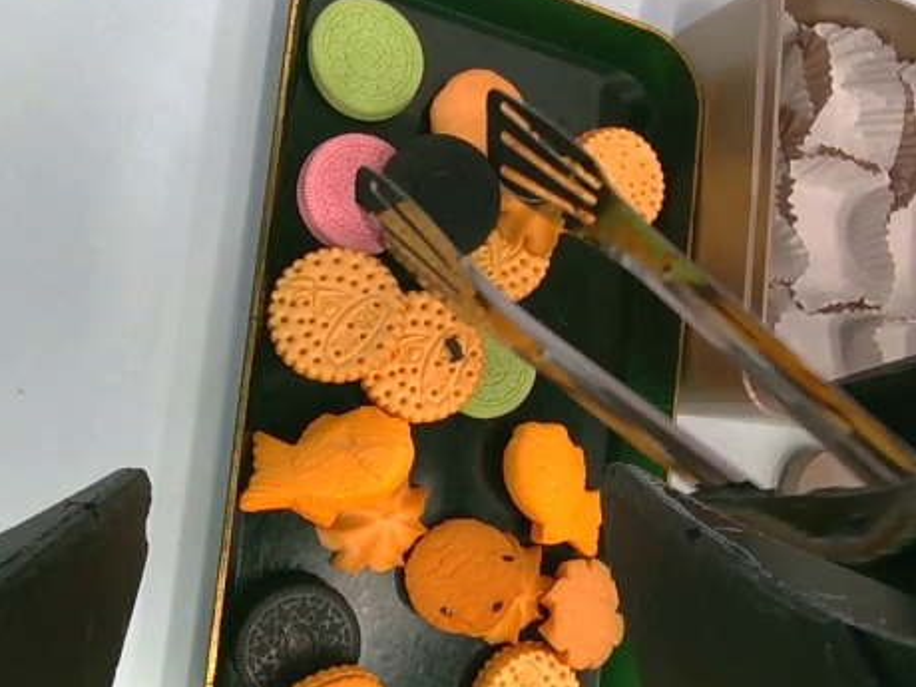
How much left-right adjustment before the fingers are lined up with the orange cookie located at (333, 321) (cm)? Left by 1.5 cm
How much left-right adjustment before the fingers are lined up with the tray located at (590, 66) (cm)? Right by 9.2 cm
Tell me the distance from the viewpoint to the orange cookie located at (333, 321). Report lengths in cm. Roughly 26.9 cm
How much does the wrist need to advance for the fingertips to be even with the tray located at (590, 66) (cm)? Roughly 23.9 cm
